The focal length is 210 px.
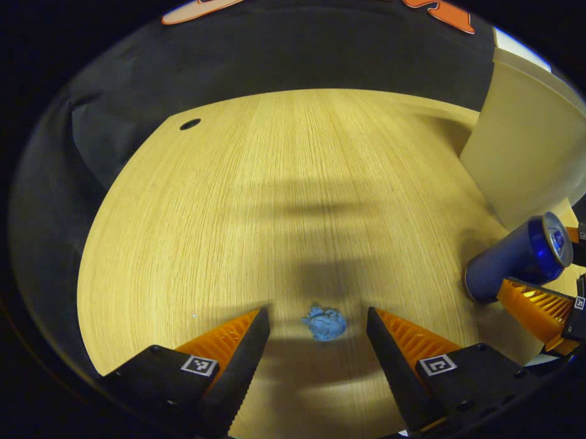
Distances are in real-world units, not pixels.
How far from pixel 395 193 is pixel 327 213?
83 millimetres

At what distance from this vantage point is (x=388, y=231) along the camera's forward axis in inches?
7.01

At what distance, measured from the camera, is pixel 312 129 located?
0.927 feet

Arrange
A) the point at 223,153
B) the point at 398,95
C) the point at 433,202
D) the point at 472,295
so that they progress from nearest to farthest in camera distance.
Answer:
the point at 472,295
the point at 433,202
the point at 223,153
the point at 398,95

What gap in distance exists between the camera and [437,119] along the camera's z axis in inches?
12.09

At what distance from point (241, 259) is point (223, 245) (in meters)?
0.03

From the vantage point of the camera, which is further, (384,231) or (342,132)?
(342,132)

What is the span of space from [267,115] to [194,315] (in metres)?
0.35

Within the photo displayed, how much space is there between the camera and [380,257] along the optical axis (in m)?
0.17

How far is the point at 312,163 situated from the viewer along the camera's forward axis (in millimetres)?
237

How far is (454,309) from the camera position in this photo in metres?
0.13

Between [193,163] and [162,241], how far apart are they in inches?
5.39

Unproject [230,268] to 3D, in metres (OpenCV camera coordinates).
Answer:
(-0.057, 0.049, 0.172)

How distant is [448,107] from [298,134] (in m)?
0.47

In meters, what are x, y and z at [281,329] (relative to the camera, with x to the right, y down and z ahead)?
(-0.011, 0.096, 0.139)

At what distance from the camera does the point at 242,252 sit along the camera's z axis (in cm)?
18.0

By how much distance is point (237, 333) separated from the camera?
0.11 m

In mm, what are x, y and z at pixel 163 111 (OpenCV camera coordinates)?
(-364, -335, 402)

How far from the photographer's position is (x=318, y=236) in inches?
7.17

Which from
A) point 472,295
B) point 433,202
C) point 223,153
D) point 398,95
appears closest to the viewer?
point 472,295

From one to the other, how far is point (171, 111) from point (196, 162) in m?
0.34

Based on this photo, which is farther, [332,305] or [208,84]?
[208,84]

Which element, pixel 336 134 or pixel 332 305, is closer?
pixel 332 305
